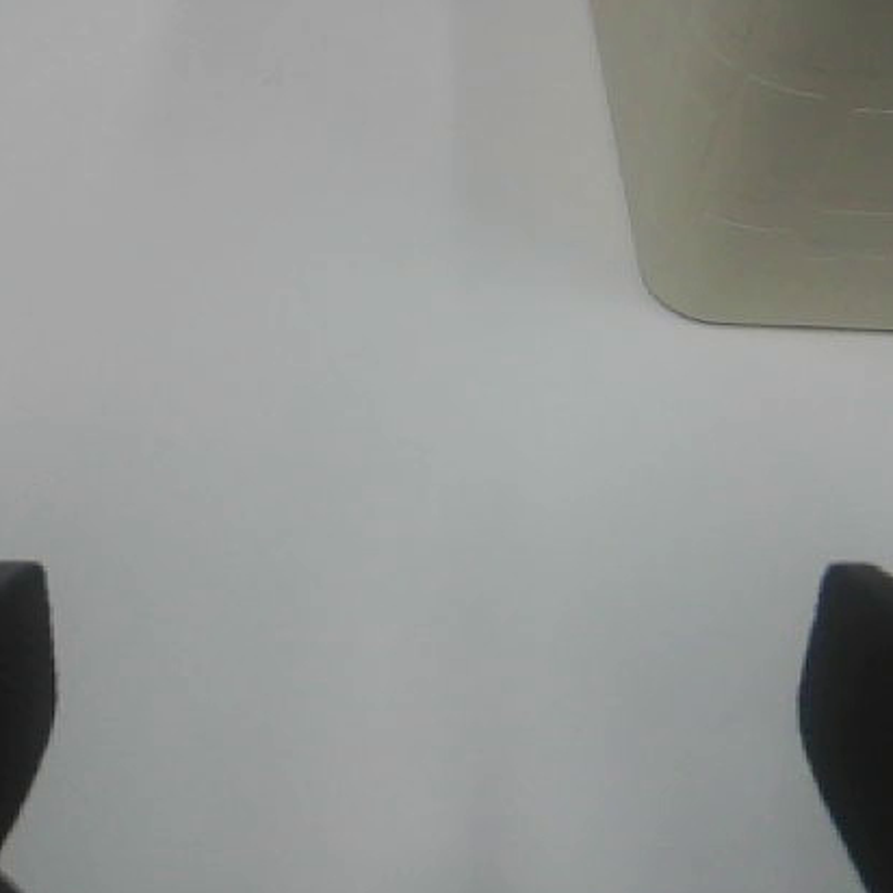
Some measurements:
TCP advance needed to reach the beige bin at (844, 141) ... 0.283 m
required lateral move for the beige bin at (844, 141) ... right
